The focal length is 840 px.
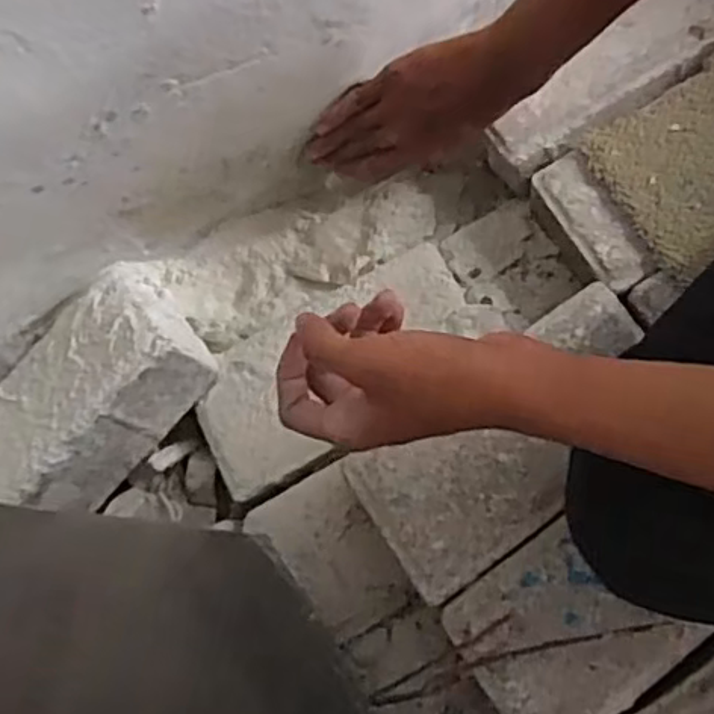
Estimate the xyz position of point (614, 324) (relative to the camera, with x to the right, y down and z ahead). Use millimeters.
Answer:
(170, -22, 536)

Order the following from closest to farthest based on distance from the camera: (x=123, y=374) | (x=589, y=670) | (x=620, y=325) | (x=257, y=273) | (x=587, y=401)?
(x=587, y=401), (x=589, y=670), (x=620, y=325), (x=123, y=374), (x=257, y=273)

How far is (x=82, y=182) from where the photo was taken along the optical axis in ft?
1.837

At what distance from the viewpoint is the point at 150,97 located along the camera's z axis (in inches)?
20.57

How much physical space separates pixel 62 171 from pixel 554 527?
372 mm

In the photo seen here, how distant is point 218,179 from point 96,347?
14.2 cm

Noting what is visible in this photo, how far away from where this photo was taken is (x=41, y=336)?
2.173 ft

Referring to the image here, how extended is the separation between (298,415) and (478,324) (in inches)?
8.11

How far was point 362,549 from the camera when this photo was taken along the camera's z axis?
0.584m

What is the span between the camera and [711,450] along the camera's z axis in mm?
364

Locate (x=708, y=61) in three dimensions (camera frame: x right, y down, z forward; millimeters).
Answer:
(251, -212, 555)

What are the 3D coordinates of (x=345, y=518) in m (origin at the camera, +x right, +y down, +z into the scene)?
(-0.004, 0.105, 0.590)

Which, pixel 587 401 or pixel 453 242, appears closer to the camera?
pixel 587 401

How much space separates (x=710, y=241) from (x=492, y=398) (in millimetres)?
245

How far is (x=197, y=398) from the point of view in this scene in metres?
0.626

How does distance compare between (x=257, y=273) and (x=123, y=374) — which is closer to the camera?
(x=123, y=374)

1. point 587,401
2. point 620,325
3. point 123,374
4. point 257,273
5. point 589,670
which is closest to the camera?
point 587,401

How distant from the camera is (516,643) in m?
0.489

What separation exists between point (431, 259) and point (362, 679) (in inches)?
11.37

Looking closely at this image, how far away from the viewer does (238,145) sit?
59.8 cm

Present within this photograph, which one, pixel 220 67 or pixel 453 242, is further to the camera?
pixel 453 242

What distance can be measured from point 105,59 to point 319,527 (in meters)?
0.321

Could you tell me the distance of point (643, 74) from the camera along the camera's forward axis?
57.6 cm
